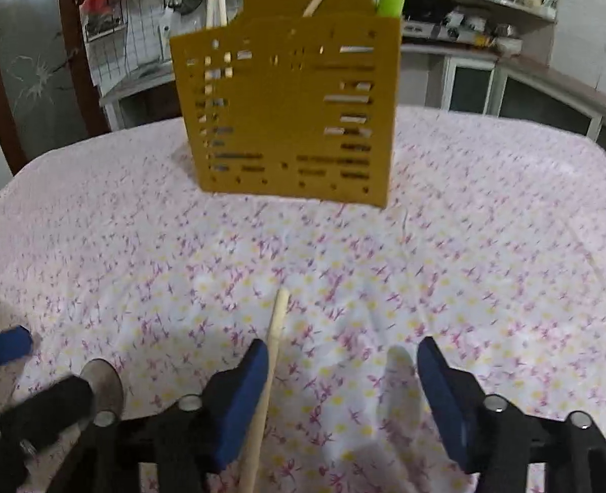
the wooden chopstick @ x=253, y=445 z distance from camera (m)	0.108
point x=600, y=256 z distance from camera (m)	0.153
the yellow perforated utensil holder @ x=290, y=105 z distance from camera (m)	0.183
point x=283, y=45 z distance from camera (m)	0.157
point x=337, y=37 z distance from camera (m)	0.146
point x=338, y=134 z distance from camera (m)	0.188
